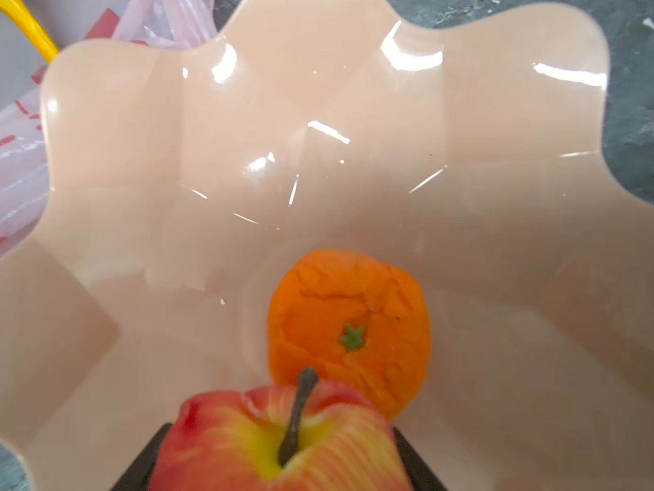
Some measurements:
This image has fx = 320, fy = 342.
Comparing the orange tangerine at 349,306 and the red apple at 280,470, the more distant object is the orange tangerine.
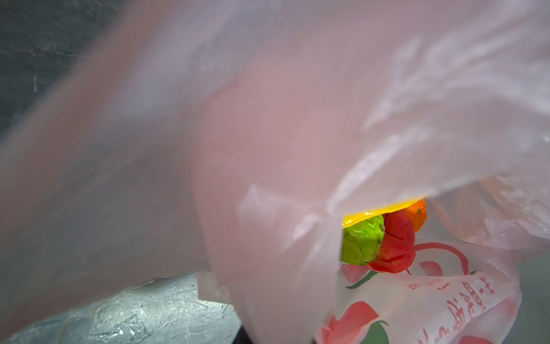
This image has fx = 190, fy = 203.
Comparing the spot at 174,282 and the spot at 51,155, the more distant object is the spot at 174,282.
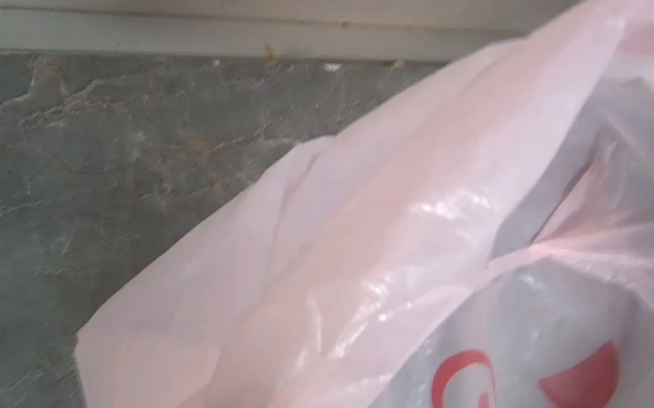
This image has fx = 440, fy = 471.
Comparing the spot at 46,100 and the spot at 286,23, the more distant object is the spot at 286,23.
